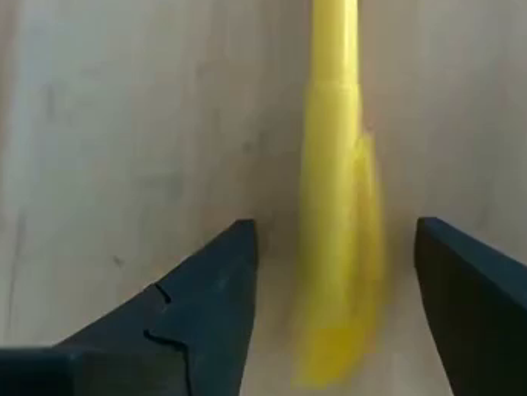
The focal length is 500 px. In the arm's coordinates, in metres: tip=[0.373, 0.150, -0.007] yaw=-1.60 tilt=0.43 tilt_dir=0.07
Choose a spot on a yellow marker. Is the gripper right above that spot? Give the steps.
Yellow marker: pixel (341, 246)
Going straight down, the gripper lands at: (348, 246)
Offset right in the image ≈ -0.002 m
Offset up in the image ≈ 0.001 m
Image right, in the arm's axes = (cos(yaw), sin(yaw)) = (cos(-1.60), sin(-1.60)) = (-0.029, -1.000)
Image up, in the arm's axes = (-sin(yaw), cos(yaw)) = (1.000, -0.029)
Move = offset right · image right + offset up · image up = -0.002 · (-0.029, -1.000) + 0.001 · (1.000, -0.029) = (0.001, 0.002) m
Goal = tip + move = (0.373, 0.150) + (0.001, 0.002) = (0.374, 0.152) m
Distance to move = √(0.001² + 0.002²) = 0.002 m
Lined up (within 0.02 m)? 0.002 < 0.02, so yes
